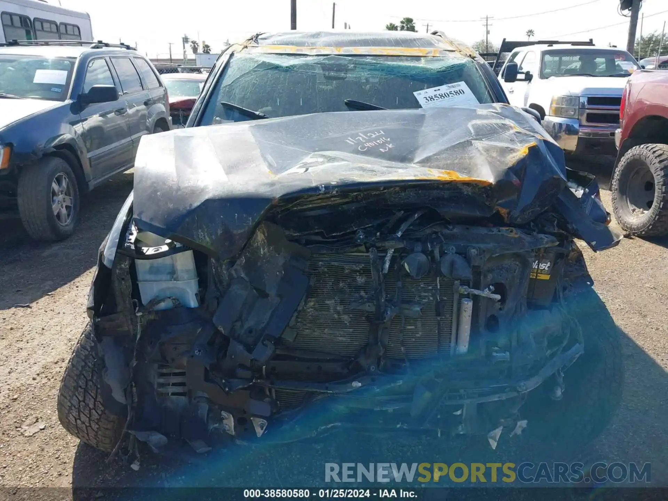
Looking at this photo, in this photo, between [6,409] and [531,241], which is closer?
[531,241]

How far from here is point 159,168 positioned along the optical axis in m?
2.10

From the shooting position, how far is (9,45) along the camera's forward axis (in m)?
7.00

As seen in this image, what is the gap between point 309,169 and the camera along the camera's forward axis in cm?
204

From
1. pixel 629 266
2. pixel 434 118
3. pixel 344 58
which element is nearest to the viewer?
pixel 434 118

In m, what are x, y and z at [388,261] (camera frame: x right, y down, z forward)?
(0.21, 0.04, 1.96)

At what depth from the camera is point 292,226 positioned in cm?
205

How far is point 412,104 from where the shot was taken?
3.25m

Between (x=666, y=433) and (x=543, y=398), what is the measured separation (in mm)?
848

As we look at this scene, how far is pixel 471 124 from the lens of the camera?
8.46 ft

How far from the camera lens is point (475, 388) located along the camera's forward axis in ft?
6.49

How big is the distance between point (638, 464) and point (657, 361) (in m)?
1.02

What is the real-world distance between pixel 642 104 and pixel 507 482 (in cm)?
457

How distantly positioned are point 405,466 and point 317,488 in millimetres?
413

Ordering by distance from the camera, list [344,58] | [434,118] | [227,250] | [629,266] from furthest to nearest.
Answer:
[629,266] → [344,58] → [434,118] → [227,250]

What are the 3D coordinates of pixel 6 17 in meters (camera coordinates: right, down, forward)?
(-6.53, -4.64, 10.07)

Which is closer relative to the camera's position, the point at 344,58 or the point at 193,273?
the point at 193,273

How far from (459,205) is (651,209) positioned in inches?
160

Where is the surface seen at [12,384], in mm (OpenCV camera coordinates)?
(-1855, 776, 2916)

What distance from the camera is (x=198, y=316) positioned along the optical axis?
203cm

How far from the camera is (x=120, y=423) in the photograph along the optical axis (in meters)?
2.29

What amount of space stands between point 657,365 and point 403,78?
96.1 inches

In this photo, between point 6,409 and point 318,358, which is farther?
point 6,409
